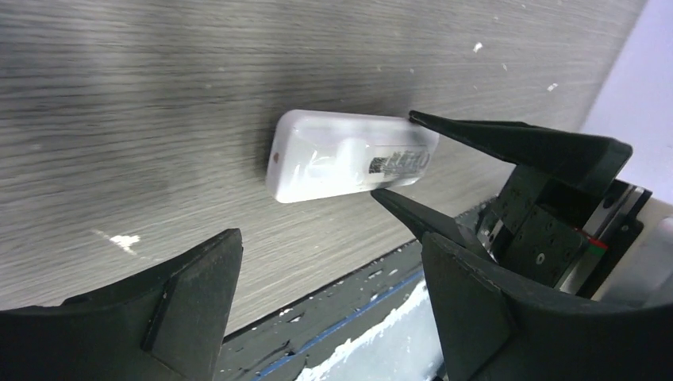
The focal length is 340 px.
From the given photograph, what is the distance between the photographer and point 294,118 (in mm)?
163

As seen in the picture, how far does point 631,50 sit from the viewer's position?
0.60 meters

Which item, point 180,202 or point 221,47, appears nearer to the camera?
point 221,47

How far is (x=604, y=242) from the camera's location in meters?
0.14

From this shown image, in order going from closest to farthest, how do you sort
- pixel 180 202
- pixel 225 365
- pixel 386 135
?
pixel 180 202
pixel 386 135
pixel 225 365

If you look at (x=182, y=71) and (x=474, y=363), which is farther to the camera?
(x=182, y=71)

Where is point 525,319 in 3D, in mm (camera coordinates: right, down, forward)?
(37, 25, 67)

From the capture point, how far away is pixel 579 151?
0.14 meters

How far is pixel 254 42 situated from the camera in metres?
0.15

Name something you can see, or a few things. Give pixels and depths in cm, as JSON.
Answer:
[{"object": "remote", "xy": [341, 163], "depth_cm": 18.9}]

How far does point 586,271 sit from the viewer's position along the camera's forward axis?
0.469 ft

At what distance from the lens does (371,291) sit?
350mm

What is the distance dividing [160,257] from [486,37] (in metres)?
0.28

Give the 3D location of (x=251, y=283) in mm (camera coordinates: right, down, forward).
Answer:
(-56, 60, 224)

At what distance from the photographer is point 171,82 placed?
0.445 feet

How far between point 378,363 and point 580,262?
0.40 meters

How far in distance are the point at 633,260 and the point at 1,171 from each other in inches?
9.25

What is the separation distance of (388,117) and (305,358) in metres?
0.23
